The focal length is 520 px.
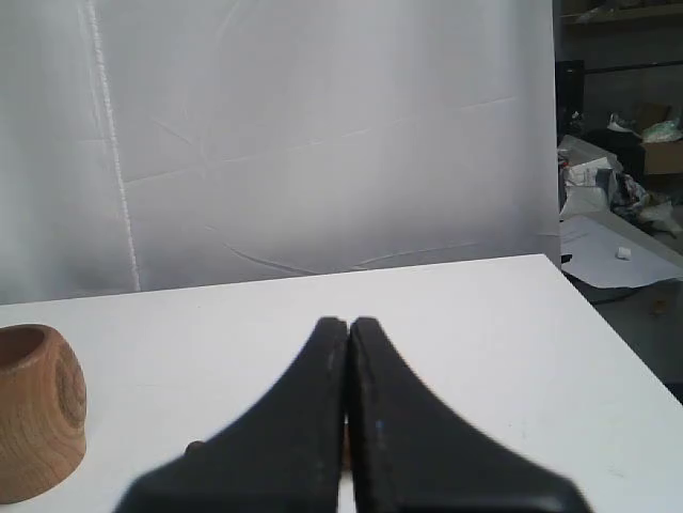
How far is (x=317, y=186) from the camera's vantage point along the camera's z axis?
82.4 cm

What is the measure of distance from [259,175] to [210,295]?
205mm

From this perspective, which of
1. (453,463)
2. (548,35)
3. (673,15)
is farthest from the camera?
(673,15)

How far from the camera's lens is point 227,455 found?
62 millimetres

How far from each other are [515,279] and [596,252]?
49.3cm

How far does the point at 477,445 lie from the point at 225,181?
78.7cm

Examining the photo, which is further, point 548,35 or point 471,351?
point 548,35

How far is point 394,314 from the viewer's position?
0.62 metres

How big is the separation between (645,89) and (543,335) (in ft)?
11.43

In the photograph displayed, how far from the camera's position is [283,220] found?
84.2 cm

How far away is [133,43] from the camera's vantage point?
74.5cm

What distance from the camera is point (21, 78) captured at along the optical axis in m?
0.74

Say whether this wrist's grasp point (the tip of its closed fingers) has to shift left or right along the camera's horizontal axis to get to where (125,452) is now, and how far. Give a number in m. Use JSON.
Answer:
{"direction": "left", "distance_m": 0.181}

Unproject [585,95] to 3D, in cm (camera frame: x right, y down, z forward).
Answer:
(156.9, -89.9, 340.2)

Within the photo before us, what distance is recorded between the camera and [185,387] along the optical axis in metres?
0.52

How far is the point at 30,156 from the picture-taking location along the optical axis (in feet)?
2.58

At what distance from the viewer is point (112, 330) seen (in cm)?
65.6

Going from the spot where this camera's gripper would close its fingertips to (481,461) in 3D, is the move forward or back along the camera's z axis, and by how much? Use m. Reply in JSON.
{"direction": "back", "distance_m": 0.058}

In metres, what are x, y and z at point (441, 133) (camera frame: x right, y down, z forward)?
(0.153, -0.156, 0.799)

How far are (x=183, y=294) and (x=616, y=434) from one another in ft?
1.80

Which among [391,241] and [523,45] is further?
[391,241]

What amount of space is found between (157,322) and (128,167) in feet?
0.89

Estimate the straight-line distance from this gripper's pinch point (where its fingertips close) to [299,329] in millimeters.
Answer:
495

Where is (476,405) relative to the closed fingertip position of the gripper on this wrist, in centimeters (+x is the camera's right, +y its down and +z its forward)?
(11.4, 11.0, 33.0)

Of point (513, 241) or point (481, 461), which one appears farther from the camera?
point (513, 241)

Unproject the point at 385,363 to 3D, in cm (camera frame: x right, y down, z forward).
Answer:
(0.8, 2.3, 9.3)

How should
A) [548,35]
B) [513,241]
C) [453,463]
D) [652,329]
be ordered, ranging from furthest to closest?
[652,329], [513,241], [548,35], [453,463]
